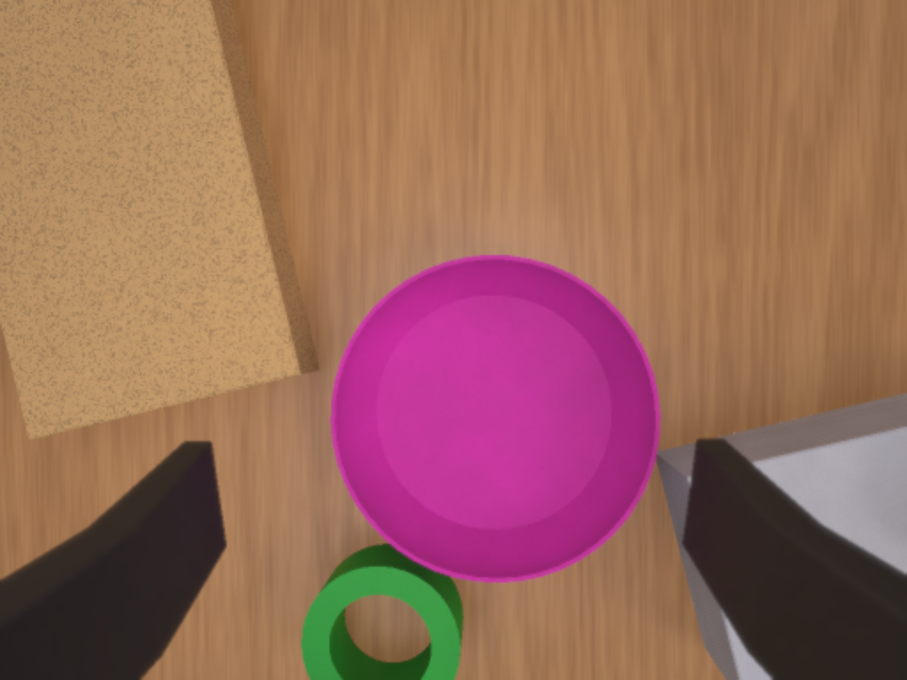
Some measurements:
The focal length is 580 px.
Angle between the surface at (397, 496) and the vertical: 42 deg
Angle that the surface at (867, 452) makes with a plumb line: 90 deg
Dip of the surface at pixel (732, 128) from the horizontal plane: 0 deg
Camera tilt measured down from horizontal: 86 deg
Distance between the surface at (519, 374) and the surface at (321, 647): 10.5 cm
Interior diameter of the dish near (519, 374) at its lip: 9.6 cm
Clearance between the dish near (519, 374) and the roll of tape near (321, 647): 0.4 cm
